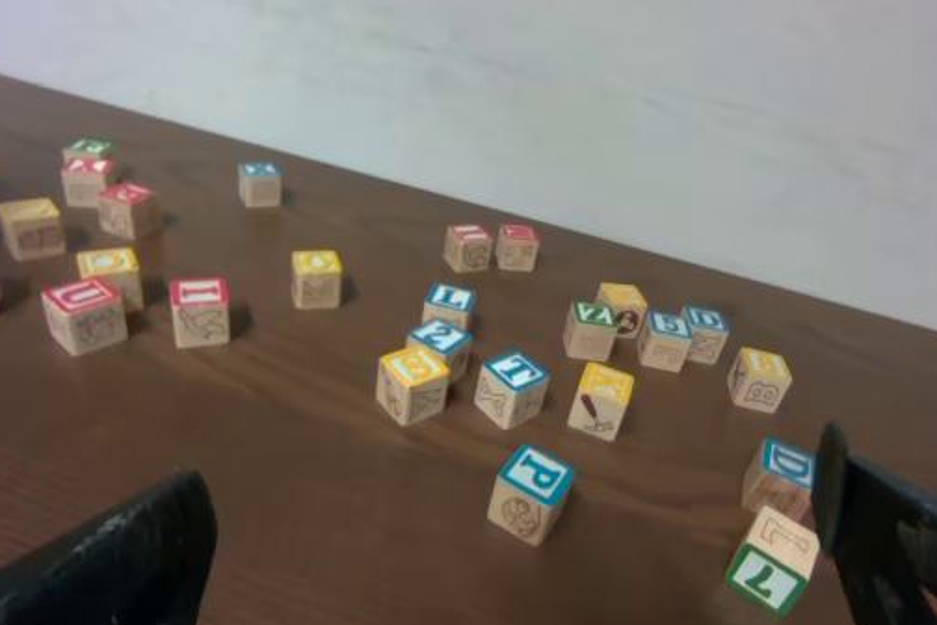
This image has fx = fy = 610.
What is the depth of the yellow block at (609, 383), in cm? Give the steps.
Physical size ≈ 2.8 cm
Edges: (585, 375), (630, 391)
Size in the image = √((630 - 585)² + (391 - 375)²) = 48 px
Depth = focal length × physical size / size in the image = 610 × 2.8 / 48 = 35.6 cm
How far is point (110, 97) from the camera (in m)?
0.676
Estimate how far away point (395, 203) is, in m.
0.597
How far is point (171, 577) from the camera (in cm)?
8.1
